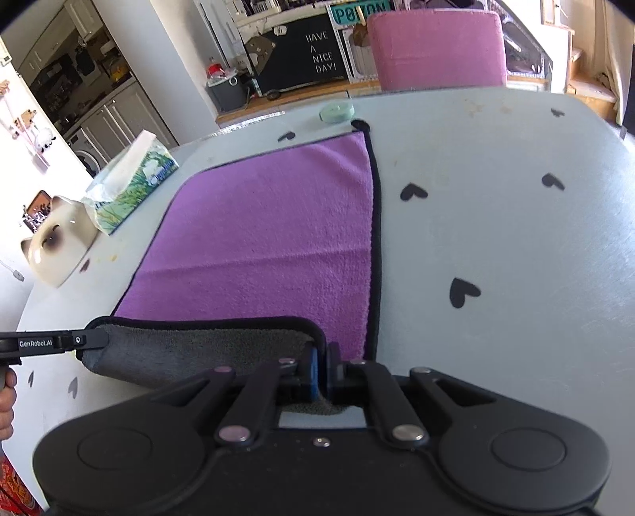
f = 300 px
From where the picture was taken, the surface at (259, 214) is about 30.3 centimetres away.
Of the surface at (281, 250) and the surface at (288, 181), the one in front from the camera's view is the surface at (281, 250).
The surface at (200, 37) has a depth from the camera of 153.6 centimetres.
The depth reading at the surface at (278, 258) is 26.1 centimetres.
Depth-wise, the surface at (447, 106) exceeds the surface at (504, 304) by 15.7 centimetres.
